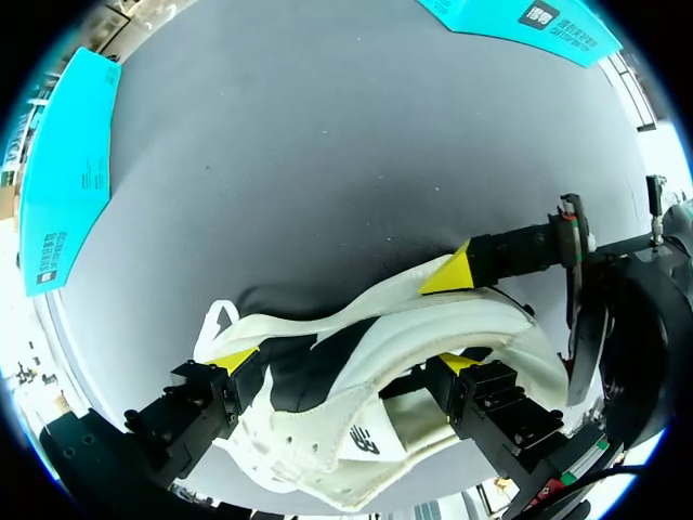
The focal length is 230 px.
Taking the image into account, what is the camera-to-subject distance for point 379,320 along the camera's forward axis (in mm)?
110

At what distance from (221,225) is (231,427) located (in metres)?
0.14

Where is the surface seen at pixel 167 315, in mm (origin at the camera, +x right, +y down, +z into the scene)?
(-182, 51, 179)

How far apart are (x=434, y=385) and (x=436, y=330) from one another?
0.094 feet

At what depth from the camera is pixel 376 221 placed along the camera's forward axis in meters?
0.16

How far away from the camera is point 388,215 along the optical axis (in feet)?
0.51

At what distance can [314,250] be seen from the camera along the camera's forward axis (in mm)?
161

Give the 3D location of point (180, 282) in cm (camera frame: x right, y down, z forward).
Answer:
(-15.1, 1.5, 17.1)

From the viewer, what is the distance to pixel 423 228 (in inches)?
6.13

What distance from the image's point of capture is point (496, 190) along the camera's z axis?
0.15m

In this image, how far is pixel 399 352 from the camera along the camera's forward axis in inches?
3.33

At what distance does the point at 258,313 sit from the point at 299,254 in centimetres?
6.0

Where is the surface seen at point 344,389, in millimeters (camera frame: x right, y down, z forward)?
(0, 49, 82)

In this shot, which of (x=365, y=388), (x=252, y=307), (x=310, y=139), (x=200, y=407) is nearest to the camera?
(x=200, y=407)

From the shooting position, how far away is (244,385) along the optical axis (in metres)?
0.08

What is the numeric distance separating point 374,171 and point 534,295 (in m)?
0.18

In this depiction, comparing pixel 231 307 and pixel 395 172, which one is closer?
pixel 395 172

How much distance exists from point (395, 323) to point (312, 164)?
0.12m

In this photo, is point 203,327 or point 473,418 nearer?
point 473,418

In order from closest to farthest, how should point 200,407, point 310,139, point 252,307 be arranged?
1. point 200,407
2. point 310,139
3. point 252,307

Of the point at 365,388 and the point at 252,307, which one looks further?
the point at 252,307

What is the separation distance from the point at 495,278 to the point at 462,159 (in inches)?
4.00

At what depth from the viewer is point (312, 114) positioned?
0.14m
